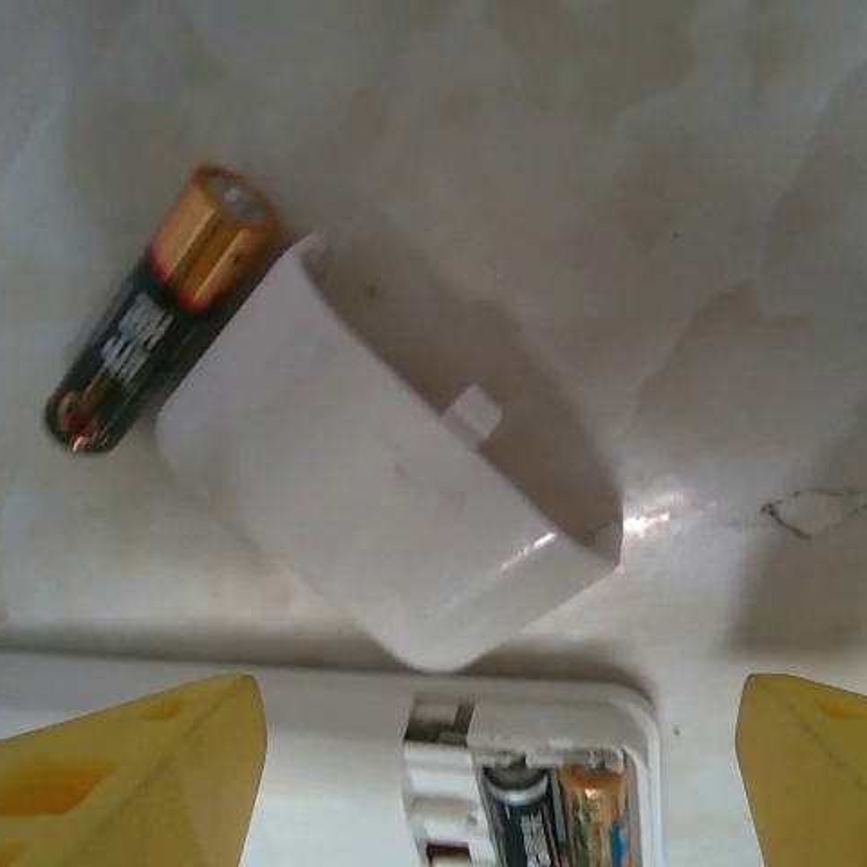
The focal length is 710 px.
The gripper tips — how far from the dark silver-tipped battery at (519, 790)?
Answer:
0.018 m.
